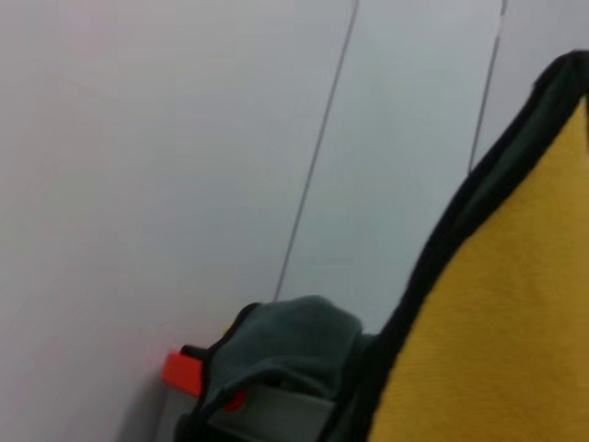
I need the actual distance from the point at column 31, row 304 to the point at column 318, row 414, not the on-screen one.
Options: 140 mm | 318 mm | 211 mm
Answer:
211 mm
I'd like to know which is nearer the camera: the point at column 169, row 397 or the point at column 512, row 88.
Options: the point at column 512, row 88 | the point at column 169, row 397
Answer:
the point at column 169, row 397
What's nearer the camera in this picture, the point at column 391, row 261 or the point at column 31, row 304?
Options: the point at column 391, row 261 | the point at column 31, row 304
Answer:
the point at column 31, row 304
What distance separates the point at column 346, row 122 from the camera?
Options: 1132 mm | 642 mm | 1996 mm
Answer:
642 mm
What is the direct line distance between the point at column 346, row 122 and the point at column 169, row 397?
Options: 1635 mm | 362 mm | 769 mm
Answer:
362 mm
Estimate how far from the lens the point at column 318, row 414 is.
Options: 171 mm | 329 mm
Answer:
329 mm
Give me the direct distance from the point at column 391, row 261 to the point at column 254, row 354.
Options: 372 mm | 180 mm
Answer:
372 mm
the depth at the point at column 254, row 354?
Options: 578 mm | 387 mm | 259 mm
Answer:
387 mm
